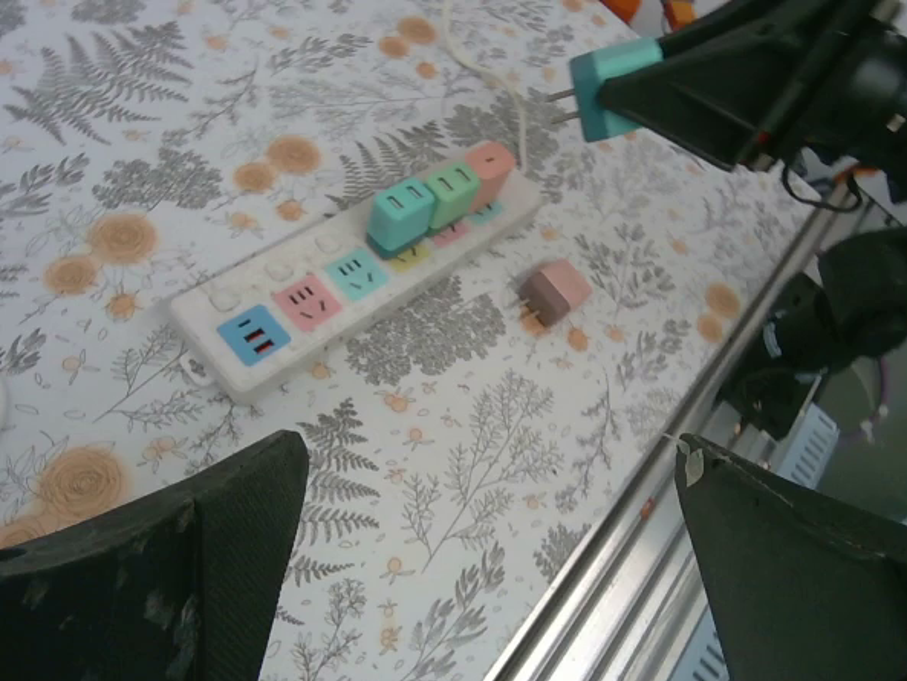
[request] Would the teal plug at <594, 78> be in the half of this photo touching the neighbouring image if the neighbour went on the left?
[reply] No.
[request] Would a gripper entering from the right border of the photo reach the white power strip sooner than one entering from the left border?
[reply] No.
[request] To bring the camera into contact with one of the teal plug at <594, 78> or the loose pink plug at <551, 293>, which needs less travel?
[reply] The teal plug.
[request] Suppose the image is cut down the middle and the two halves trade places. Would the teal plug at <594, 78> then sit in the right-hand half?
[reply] No.
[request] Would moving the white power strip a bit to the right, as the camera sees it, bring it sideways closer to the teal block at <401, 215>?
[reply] Yes.
